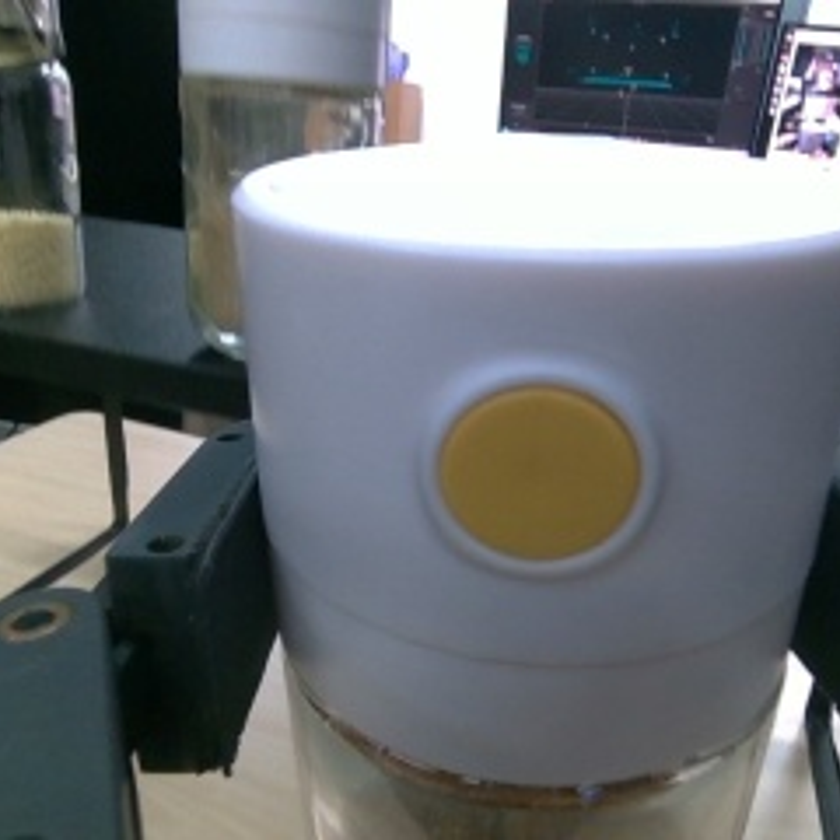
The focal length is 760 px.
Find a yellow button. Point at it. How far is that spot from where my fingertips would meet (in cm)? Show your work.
Where the fingertips would meet: at (512, 461), depth ≈ 11.2 cm
Yellow button: at (540, 456), depth ≈ 5.6 cm
Forward = object depth - fingertip depth = 5.6 - 11.2 = -5.6 cm
Right of the fingertips ≈ -0.2 cm
Down from the fingertips ≈ -0.4 cm
Distance = √(forward² + right² + down²) = √((-5.6)² + (-0.2)² + (-0.4)²) = 5.6 cm
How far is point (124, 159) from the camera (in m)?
1.407
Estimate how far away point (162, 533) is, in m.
0.071
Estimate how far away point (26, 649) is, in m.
0.061
